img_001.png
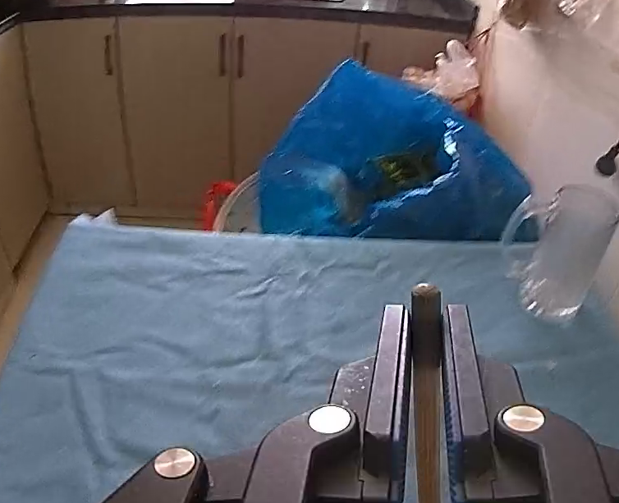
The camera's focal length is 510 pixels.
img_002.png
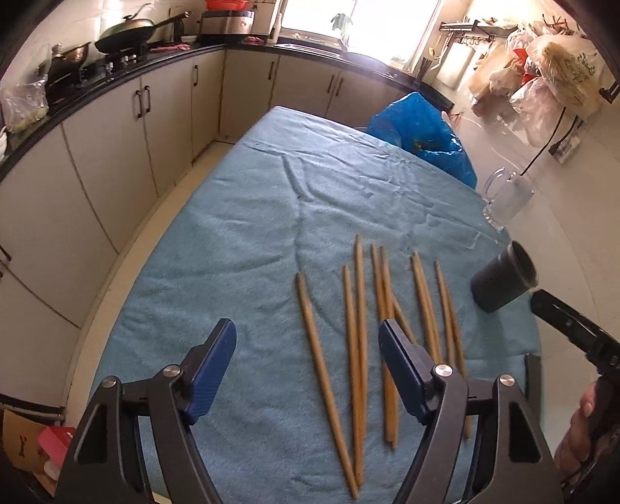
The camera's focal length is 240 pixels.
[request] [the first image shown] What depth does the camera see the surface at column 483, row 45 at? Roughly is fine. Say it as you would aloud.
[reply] one hundred twenty-five centimetres
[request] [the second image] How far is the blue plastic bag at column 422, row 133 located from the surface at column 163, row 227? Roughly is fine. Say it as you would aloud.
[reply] one hundred twenty-five centimetres
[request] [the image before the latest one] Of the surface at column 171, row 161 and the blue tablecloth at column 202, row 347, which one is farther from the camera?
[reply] the surface at column 171, row 161
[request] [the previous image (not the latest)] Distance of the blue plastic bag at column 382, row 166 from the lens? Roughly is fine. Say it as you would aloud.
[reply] ninety-one centimetres
